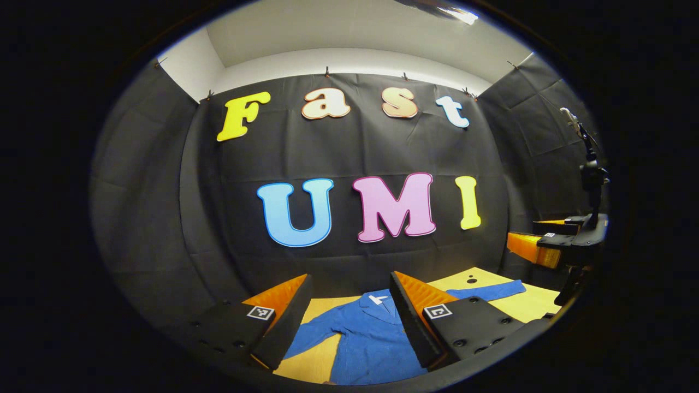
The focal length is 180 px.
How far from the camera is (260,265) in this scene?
0.700 metres

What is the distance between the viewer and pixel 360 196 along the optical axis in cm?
73.2

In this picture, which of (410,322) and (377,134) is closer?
(410,322)

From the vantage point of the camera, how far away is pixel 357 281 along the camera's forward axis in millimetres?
732

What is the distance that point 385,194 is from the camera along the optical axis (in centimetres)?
72.3

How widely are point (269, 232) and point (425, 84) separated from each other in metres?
1.288

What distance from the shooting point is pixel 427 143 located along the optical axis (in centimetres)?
76.0

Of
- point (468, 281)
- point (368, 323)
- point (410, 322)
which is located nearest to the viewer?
point (410, 322)

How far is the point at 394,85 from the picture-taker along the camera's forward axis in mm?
763

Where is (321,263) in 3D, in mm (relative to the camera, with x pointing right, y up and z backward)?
(-126, -317, -722)

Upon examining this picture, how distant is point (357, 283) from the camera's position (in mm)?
732

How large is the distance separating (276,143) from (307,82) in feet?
1.478

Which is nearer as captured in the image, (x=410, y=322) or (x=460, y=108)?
(x=410, y=322)

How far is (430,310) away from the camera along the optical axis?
6.8 centimetres

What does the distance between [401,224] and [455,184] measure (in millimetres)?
373

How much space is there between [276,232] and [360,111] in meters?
0.744

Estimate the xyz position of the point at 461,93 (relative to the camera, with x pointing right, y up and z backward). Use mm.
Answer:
(796, 876, -824)
